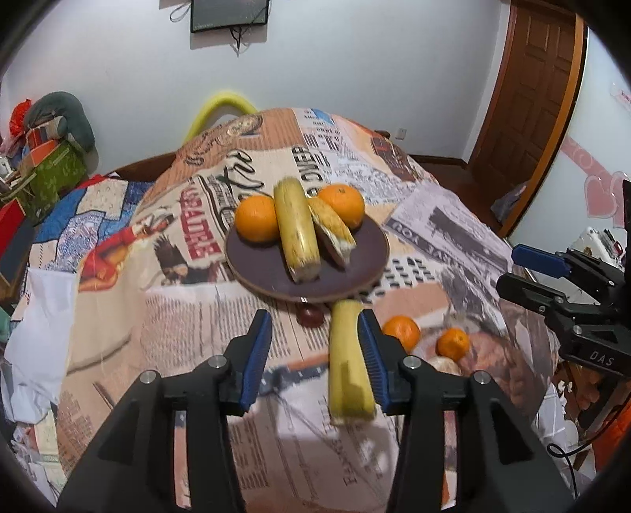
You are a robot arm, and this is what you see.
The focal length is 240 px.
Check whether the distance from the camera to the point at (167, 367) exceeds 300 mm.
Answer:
No
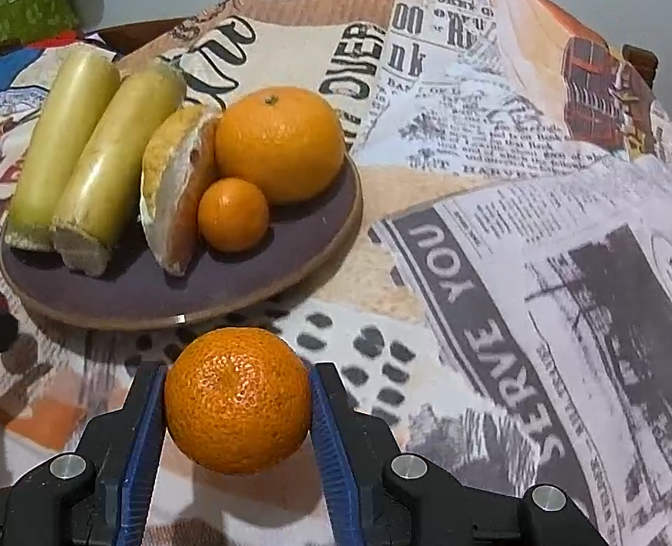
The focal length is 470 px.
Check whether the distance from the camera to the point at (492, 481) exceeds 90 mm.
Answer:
Yes
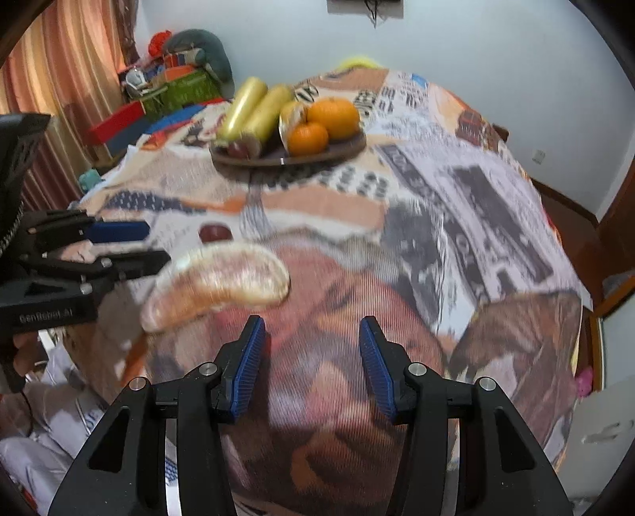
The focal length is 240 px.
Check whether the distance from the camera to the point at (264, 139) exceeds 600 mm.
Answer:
No
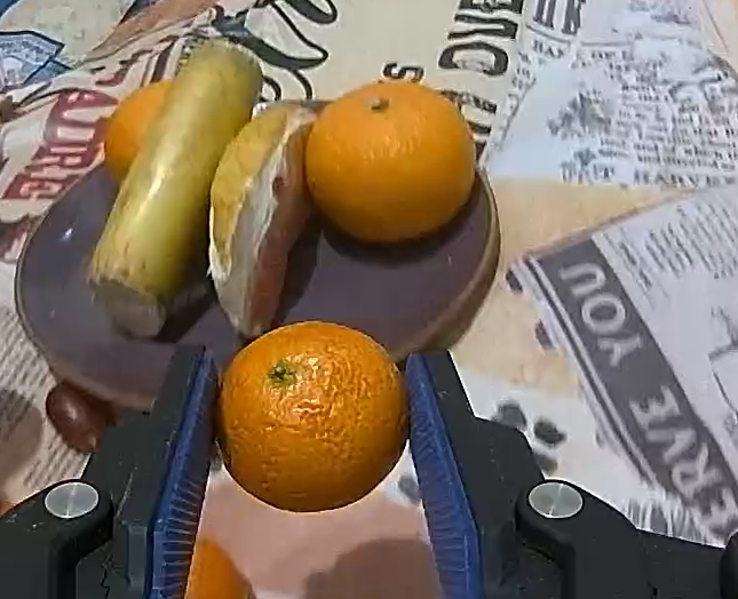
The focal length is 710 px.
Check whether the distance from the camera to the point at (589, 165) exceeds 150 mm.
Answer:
Yes
